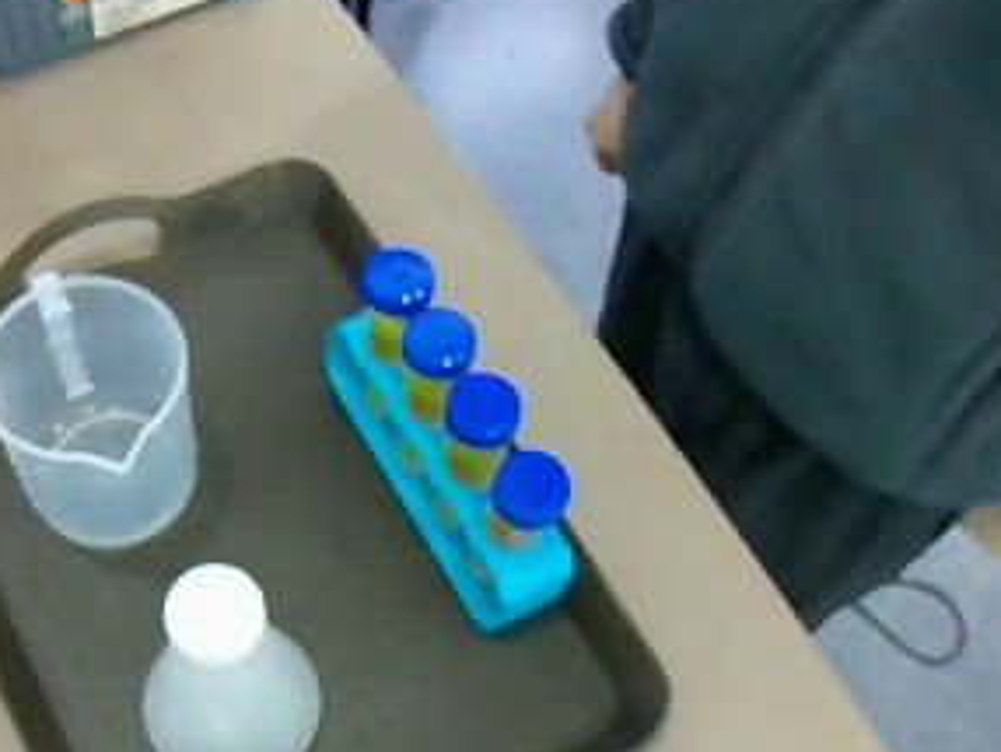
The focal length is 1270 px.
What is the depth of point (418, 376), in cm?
59.8
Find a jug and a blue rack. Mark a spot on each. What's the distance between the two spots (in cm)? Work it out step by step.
Jug: at (82, 365), depth ≈ 61.7 cm
Blue rack: at (502, 585), depth ≈ 58.6 cm
Offset across the image ≈ 23.1 cm
Depth offset = 61.7 - 58.6 = 3.1 cm
Straight-line distance = sqrt(offset across the image^2 + depth offset^2) = sqrt(23.1^2 + 3.1^2) = 23.3 cm
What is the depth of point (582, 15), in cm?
210.9
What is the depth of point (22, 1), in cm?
71.6
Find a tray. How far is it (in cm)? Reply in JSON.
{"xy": [456, 725], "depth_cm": 61.4}
